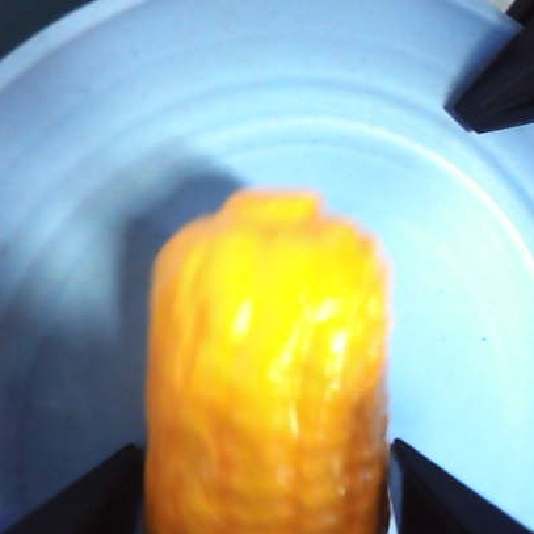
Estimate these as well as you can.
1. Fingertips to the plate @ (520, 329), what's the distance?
3.7 inches
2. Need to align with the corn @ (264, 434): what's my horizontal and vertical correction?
0.1 inches to the left, then 0.6 inches up
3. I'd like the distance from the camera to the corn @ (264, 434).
4.0 inches
